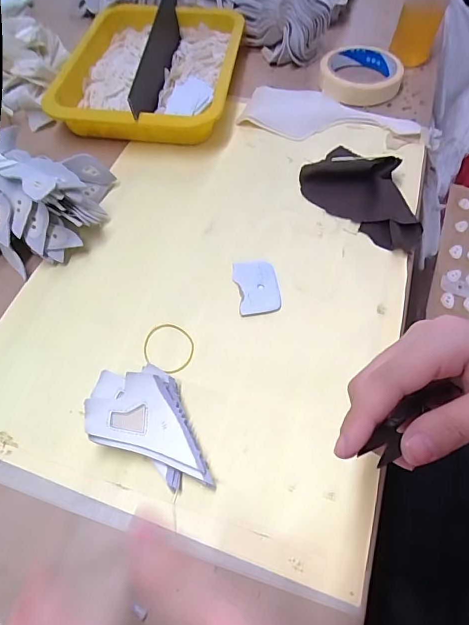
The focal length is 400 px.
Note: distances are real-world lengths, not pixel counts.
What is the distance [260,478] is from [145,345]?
130 millimetres

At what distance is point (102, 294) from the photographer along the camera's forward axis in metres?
0.341

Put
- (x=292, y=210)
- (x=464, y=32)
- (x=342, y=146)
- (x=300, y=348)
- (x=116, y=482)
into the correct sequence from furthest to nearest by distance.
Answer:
(x=464, y=32), (x=342, y=146), (x=292, y=210), (x=300, y=348), (x=116, y=482)

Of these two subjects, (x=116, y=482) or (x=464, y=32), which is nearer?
(x=116, y=482)

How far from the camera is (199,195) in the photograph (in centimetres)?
38.6

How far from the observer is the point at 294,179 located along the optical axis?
407 millimetres

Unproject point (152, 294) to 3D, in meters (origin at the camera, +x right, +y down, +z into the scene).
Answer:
(-0.071, -0.016, 0.340)

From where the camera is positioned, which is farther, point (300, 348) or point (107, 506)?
point (300, 348)

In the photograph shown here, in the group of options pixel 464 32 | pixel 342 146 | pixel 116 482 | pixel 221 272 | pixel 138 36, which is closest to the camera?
pixel 116 482

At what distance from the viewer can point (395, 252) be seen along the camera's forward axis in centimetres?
35.4

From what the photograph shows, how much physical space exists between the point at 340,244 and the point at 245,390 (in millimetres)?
164

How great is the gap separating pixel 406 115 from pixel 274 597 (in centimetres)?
48.6

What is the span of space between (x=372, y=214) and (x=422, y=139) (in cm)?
13.7

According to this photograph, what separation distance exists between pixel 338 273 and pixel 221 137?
20.5cm

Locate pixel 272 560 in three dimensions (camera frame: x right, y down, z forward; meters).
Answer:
(0.023, 0.151, 0.247)

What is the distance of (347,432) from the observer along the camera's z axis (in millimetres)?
189

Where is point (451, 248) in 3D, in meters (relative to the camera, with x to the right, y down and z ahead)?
(0.334, -0.099, 0.613)

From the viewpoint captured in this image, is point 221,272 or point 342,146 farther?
point 342,146

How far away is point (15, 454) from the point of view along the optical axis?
0.280m

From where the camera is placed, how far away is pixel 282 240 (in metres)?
0.370

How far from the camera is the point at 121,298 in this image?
339mm

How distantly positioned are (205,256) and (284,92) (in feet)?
0.865

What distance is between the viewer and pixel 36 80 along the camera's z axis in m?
0.467
